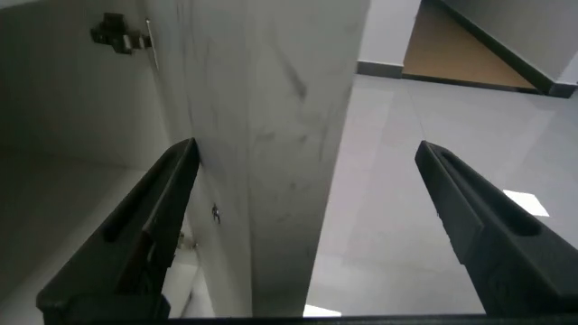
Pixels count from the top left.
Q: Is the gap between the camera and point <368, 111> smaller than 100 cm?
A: No
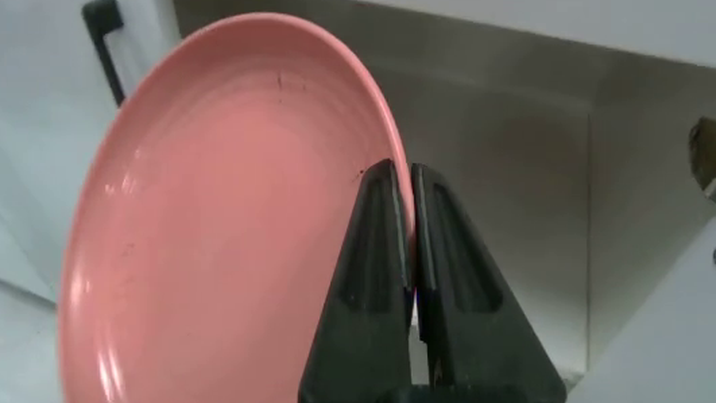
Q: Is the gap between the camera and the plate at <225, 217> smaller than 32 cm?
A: Yes
